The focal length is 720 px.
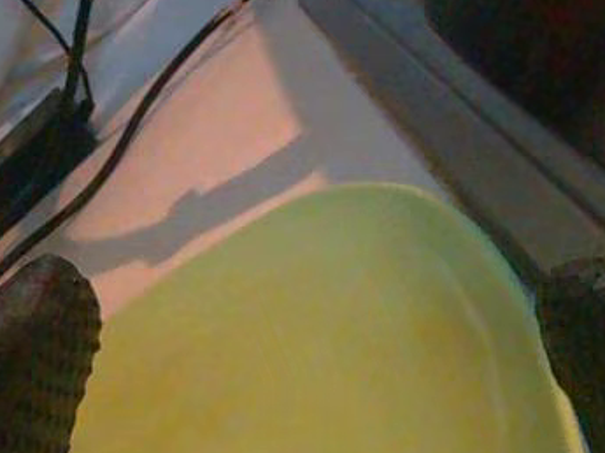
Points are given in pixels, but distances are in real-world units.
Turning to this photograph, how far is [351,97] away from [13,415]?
0.24 metres

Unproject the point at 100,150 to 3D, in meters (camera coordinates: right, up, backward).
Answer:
(-0.122, 0.046, -0.421)

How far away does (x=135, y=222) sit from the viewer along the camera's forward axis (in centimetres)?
33.3

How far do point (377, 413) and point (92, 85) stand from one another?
1.117ft

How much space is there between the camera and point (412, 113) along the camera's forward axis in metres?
0.26

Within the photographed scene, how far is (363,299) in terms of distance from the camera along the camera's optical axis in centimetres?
19.2

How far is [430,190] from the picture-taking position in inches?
8.78

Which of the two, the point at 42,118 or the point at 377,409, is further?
the point at 42,118

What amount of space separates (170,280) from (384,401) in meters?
0.10

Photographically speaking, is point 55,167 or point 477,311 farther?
point 55,167

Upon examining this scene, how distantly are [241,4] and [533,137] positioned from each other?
26.2cm

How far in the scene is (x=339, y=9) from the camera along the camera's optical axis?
347 mm

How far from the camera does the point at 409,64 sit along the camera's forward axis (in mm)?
281

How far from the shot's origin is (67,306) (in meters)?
0.09

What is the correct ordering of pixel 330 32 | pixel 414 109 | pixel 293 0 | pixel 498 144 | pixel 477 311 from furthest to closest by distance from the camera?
pixel 293 0
pixel 330 32
pixel 414 109
pixel 498 144
pixel 477 311

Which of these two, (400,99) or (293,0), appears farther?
(293,0)

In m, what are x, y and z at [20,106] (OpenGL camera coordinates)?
(-0.181, 0.077, -0.443)

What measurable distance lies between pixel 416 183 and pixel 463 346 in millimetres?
77

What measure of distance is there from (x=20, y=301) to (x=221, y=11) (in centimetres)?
37.2

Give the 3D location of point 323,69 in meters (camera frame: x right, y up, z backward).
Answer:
(0.009, 0.071, -0.321)

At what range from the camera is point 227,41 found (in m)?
0.41

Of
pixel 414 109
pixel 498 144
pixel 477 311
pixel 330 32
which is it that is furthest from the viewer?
pixel 330 32

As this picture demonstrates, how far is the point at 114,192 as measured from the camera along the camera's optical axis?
371 millimetres
